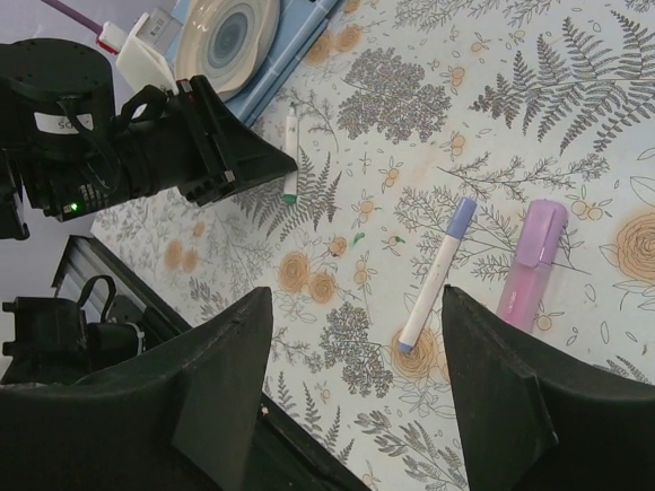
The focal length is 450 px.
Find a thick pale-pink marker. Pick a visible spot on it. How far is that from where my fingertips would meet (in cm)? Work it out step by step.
Where the fingertips would meet: pixel (357, 296), depth ≈ 14.9 cm
Thick pale-pink marker: pixel (546, 220), depth ≈ 27.6 cm
Ahead = object depth − fingertip depth = 27.6 − 14.9 = 12.7 cm
Right of the fingertips ≈ 11.6 cm
Down from the fingertips ≈ -3.1 cm
Distance = √(ahead² + right² + down²) = √(12.7² + 11.6² + (-3.1)²) = 17.5 cm
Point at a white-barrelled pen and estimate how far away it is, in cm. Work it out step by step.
Pixel: (457, 226)
Edges: (403, 351), (470, 199)
Apparent size = √((470 − 403)² + (351 − 199)²) = 166 px
Actual size ≈ 12.1 cm
Distance from the camera = focal length × actual size / apparent size = 450 × 12.1 / 166 = 32.8 cm
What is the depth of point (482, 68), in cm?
34.4
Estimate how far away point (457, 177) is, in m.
0.34
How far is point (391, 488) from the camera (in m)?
0.32
